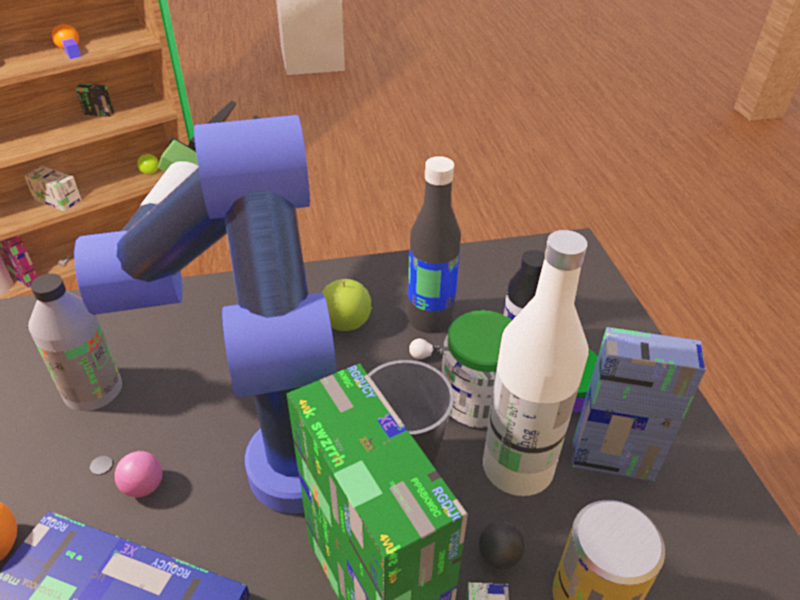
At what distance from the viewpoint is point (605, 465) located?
28.85 inches

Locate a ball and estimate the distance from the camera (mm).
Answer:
(138, 474), 687 mm

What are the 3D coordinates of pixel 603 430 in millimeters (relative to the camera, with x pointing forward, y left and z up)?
(697, -203, -130)

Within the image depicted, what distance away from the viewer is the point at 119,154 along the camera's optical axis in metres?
2.099

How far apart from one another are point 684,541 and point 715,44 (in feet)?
10.946

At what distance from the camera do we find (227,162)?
563mm

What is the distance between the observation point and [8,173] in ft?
6.369

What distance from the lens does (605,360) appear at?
0.634 m

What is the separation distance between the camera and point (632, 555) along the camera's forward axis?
557 millimetres

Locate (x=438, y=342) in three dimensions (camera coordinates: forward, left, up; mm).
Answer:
(880, -49, -54)

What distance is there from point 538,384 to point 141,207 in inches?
17.63

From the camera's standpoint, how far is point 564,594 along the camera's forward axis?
607 mm

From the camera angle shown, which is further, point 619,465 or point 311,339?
point 619,465

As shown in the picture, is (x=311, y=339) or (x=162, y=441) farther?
(x=162, y=441)

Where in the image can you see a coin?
[101, 465]

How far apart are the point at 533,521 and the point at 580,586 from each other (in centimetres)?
12.5

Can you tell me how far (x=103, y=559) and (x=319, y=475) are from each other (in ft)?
0.877

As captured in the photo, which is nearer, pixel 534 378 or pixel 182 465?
pixel 534 378

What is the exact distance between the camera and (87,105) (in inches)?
75.58
